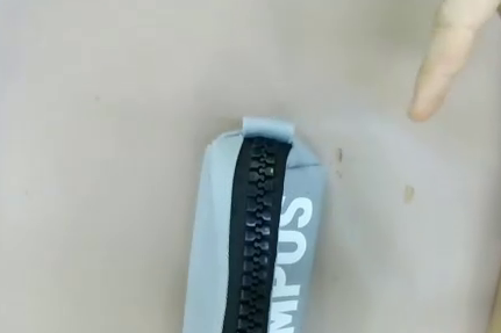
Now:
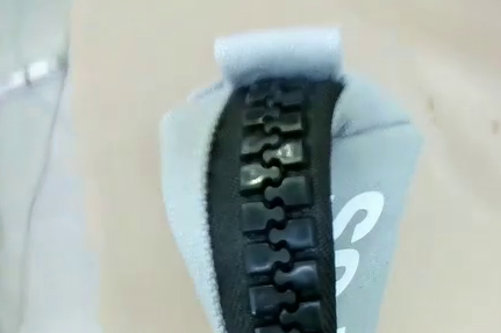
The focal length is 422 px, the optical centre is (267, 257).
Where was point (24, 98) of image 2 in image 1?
out of view
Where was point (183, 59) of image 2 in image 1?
[93, 51]
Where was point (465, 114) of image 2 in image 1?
[378, 173]
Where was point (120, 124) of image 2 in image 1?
[17, 107]
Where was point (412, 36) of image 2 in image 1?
[341, 76]
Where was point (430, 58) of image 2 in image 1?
[355, 105]
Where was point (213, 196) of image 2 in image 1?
moved
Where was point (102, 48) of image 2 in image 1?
[22, 21]
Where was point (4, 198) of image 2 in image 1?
out of view
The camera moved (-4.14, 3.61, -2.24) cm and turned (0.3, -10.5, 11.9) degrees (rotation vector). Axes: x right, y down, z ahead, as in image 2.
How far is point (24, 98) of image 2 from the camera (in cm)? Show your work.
In image 1: out of view, so can't triangulate
Estimated depth ≈ 119.6 cm
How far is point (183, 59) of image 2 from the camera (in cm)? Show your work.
In image 1: (93, 51)
Lens distortion: too large to triangulate
Estimated depth ≈ 33.8 cm
